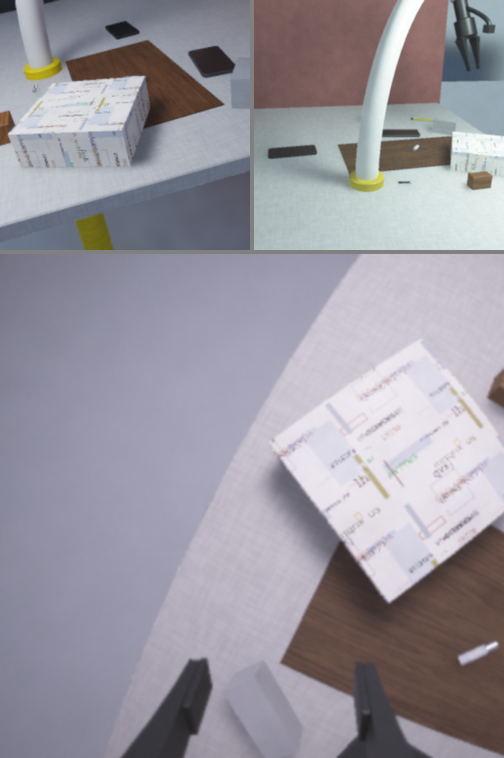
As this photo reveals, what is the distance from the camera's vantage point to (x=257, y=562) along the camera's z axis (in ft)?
1.23

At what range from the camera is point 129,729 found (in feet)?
1.29

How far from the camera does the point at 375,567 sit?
0.29 metres

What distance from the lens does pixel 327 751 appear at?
34.5 centimetres

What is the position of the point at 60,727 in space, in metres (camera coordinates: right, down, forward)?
(-0.784, 0.813, 1.193)

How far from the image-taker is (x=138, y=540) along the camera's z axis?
1.16 metres

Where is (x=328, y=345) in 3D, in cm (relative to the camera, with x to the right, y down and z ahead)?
(7.6, -17.2, 37.9)

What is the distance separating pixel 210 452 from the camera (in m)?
1.13

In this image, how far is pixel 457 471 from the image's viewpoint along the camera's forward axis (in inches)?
11.22

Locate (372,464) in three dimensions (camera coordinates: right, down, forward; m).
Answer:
(0.097, -0.035, 0.300)

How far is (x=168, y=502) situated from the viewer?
1147 millimetres

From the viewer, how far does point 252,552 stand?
14.86 inches
